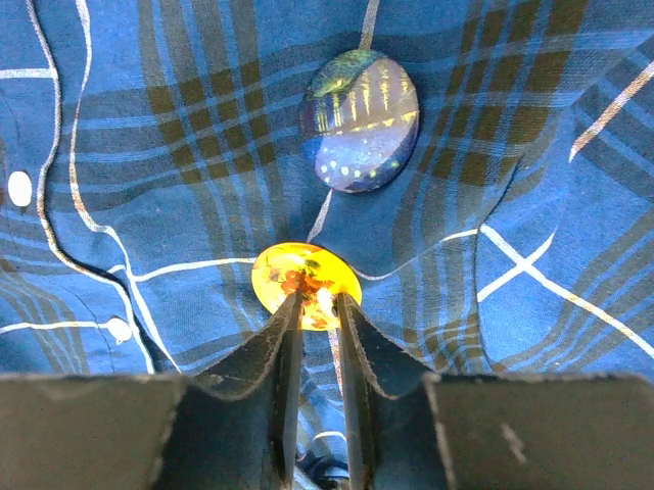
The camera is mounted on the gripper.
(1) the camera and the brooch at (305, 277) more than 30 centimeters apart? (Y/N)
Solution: N
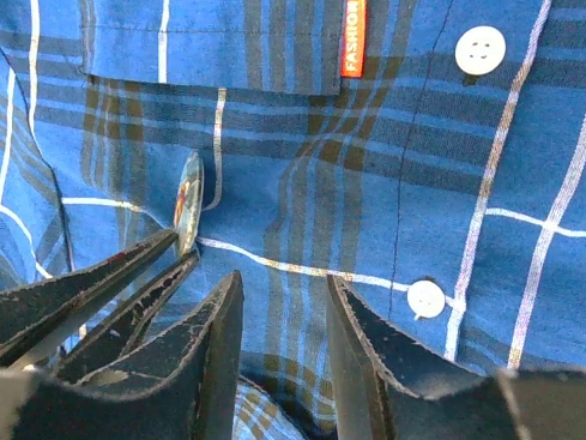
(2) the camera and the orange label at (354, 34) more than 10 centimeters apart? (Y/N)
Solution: Y
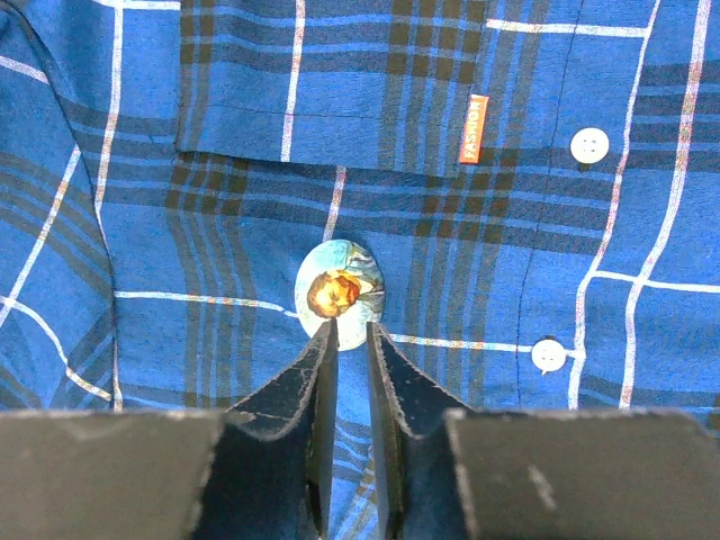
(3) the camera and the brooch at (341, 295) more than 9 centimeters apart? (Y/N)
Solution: Y
